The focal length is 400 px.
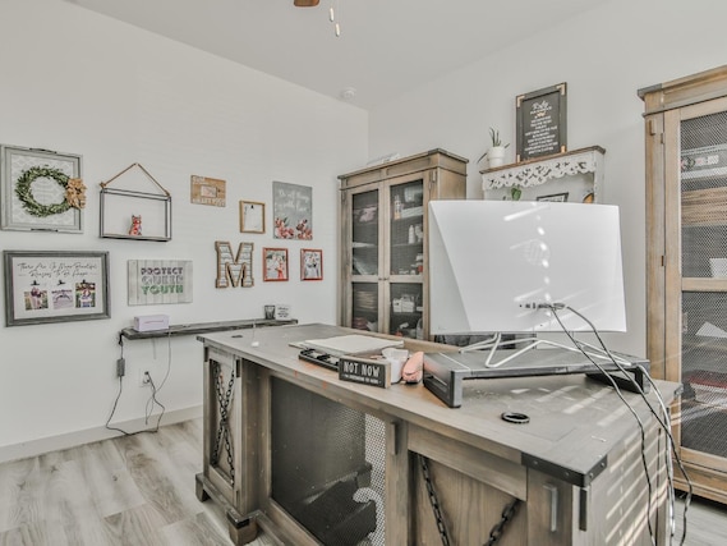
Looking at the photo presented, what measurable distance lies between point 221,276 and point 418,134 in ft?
7.25

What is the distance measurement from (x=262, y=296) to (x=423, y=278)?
1.41m

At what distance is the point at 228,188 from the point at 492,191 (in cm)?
212

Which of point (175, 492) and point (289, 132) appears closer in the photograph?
point (175, 492)

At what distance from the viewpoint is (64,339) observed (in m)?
2.56

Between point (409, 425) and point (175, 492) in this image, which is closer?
point (409, 425)

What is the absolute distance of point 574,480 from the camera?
0.65 m

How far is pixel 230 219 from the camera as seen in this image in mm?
3287

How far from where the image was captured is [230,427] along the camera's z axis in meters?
1.77

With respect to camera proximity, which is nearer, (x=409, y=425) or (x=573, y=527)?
(x=573, y=527)

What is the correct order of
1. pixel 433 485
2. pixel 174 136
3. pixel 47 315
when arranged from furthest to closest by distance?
pixel 174 136
pixel 47 315
pixel 433 485

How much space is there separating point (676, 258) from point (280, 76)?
10.7ft

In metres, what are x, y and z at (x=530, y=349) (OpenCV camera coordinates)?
(0.53, 0.24, 1.26)

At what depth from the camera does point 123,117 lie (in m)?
2.78

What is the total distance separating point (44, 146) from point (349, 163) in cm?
251

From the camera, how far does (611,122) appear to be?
2518mm

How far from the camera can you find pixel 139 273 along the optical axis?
2.83 m

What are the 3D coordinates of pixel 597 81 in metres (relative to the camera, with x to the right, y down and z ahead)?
(1.54, -1.26, 2.59)

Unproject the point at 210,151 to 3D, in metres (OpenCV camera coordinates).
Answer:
(-1.23, -0.97, 3.18)

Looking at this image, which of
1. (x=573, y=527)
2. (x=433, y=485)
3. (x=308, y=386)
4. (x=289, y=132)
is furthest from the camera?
(x=289, y=132)

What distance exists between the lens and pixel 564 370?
41.1 inches

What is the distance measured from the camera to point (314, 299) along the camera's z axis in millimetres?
3854

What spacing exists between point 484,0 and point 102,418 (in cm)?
375
